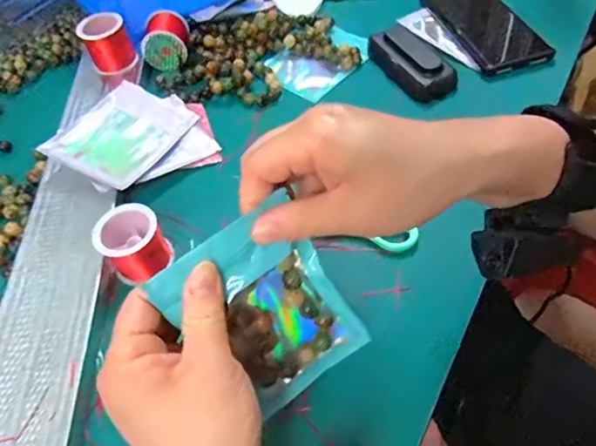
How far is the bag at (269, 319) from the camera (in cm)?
27.4
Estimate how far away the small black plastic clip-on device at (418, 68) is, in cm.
49.8
